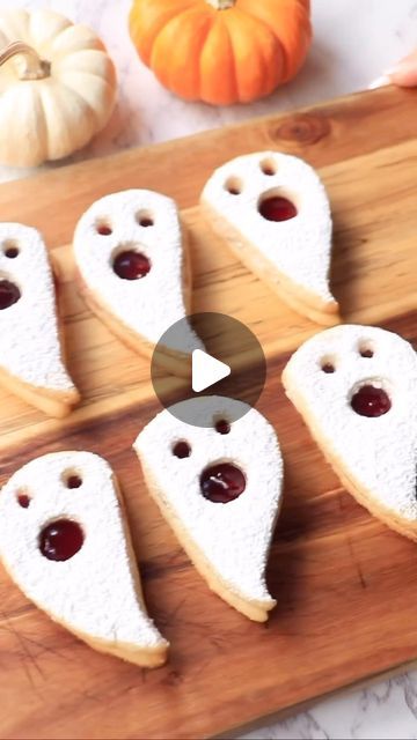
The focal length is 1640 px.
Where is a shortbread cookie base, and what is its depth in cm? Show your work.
Pixel: (129, 649)
Opposite edges: (115, 475), (133, 663)
Span in pixels = √((133 - 115)² + (663 - 475)²) = 189 px
Physical span ≈ 5.9 cm
Depth = focal length · physical span / span in pixels = 1640 · 5.9 / 189 = 51.2 cm
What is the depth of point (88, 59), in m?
0.626
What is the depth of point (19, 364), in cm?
56.1
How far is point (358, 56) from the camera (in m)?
0.688
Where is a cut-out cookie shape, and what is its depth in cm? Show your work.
Pixel: (219, 494)
Opposite edges: (191, 399), (258, 621)
Span in pixels = √((258 - 191)² + (621 - 399)²) = 232 px
Physical span ≈ 7.6 cm
Depth = focal length · physical span / span in pixels = 1640 · 7.6 / 232 = 53.7 cm
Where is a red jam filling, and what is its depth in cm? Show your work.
Pixel: (222, 482)
Opposite edges: (200, 486), (244, 479)
Span in pixels = √((244 - 200)² + (486 - 479)²) = 45 px
Physical span ≈ 1.5 cm
Depth = focal length · physical span / span in pixels = 1640 · 1.5 / 45 = 54.7 cm
